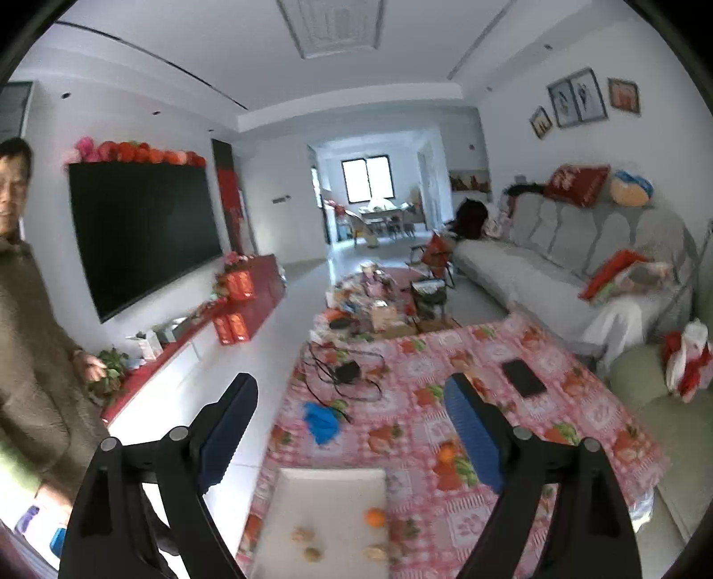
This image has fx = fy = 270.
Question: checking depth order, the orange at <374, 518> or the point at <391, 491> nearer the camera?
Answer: The orange at <374, 518>

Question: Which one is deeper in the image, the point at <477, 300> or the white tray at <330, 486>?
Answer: The point at <477, 300>

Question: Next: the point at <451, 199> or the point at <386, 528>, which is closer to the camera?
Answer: The point at <386, 528>

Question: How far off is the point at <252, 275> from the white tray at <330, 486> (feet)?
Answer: Approx. 8.1 feet

